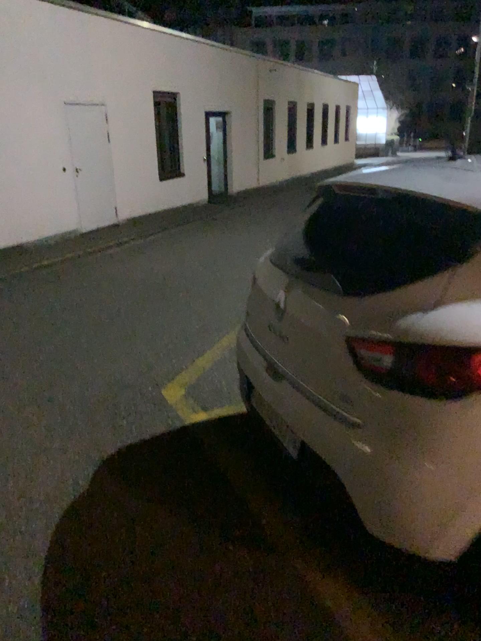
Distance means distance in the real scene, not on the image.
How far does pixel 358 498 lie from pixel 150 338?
3.17 metres

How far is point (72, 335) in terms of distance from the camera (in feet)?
15.4

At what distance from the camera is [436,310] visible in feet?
4.82

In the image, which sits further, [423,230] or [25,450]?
[25,450]

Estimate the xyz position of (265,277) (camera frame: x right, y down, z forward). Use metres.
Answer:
(0.11, -0.15, 2.23)

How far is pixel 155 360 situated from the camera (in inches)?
158

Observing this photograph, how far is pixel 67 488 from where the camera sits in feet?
8.25

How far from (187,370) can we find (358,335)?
233cm

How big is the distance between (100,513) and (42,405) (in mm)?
1262

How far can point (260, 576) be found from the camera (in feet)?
6.35

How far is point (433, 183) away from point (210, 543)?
1604 millimetres

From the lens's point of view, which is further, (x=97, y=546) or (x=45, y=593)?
(x=97, y=546)

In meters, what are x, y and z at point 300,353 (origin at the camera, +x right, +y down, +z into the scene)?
(0.21, 0.14, 1.84)

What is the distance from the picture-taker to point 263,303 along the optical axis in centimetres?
227

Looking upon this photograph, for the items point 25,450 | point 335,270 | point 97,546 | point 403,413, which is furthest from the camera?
point 25,450

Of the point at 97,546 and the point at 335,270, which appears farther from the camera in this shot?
the point at 97,546

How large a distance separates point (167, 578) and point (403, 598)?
0.83 metres

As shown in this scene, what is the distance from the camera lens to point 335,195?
2242mm

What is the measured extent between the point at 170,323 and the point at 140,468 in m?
2.31

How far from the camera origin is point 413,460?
4.62 ft

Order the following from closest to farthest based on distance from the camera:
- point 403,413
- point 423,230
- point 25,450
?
1. point 403,413
2. point 423,230
3. point 25,450

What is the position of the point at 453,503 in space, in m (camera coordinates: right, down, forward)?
(0.54, 0.48, 1.35)

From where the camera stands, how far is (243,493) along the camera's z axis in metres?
2.42
